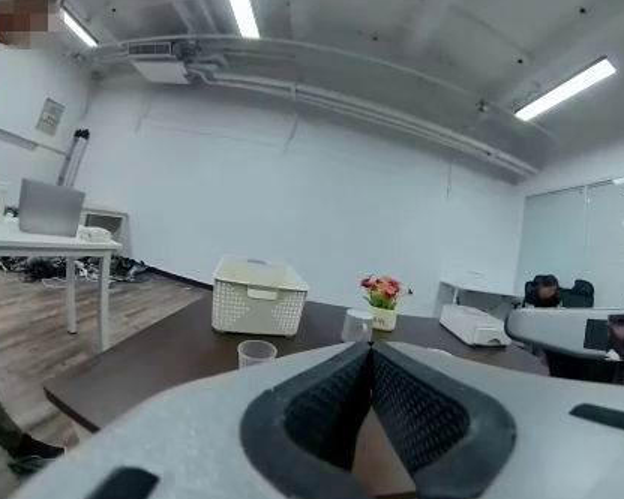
(1) Distance of the point at 186,221 from the lens? [meters] Leave out the unit.
Solution: 3.07
(2) Could you estimate how far the cream slatted basket at pixel 260,295 is from the camera? [meters] Leave out the unit.
Solution: 0.56
(3) Depth reading at the point at 350,200? [meters] Leave out the unit.
Solution: 2.94
(4) what depth is the point at 182,280 at
[meters] Leave out the unit.
Solution: 3.11
(5) Does the point at 248,210 lie beyond 2 m of the camera? Yes or no?
Solution: yes
(6) How far is the cream slatted basket at pixel 260,295 from the point at 410,87? [meters] Leave out the unit.
Solution: 3.52
(7) What's the z-distance of the point at 458,216 from the camera? [meters] Leave out the unit.
Solution: 2.84
(8) how far away is the point at 458,216 from the point at 186,221
[meters] Leave out the unit.
Solution: 3.89
